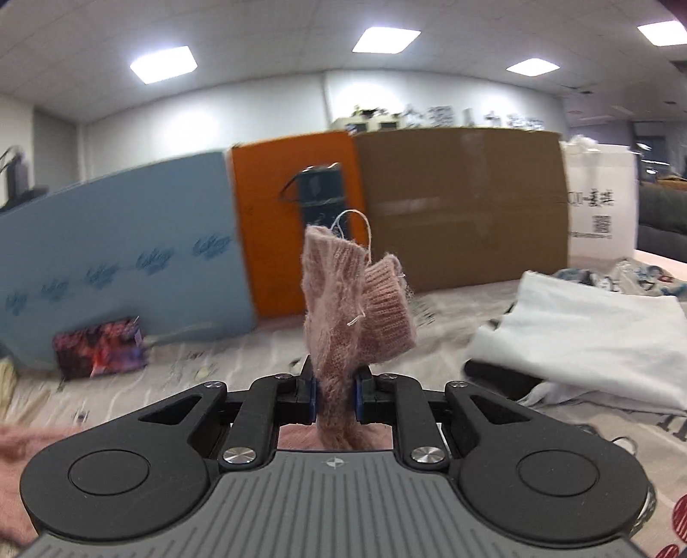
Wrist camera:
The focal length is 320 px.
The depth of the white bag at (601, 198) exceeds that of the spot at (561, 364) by 0.30 meters.
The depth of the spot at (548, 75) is 3.11 meters.
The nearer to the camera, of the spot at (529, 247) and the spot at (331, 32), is the spot at (529, 247).
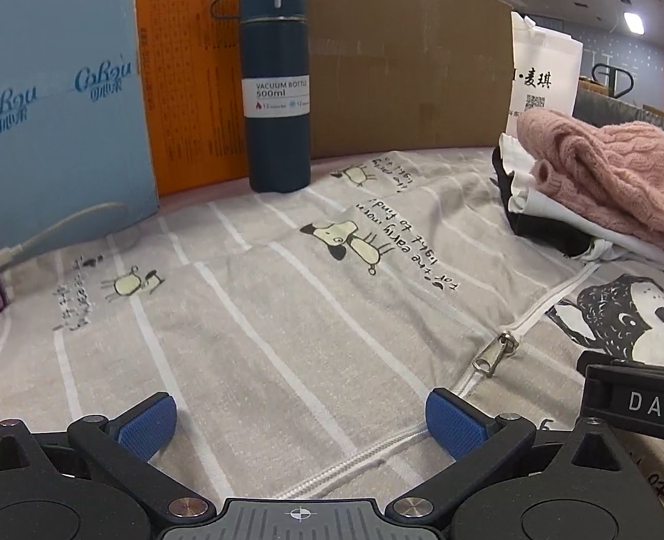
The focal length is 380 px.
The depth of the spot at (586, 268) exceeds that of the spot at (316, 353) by 0.08 meters.
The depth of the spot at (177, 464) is 0.12 meters.
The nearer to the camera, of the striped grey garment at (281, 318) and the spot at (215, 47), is the striped grey garment at (281, 318).
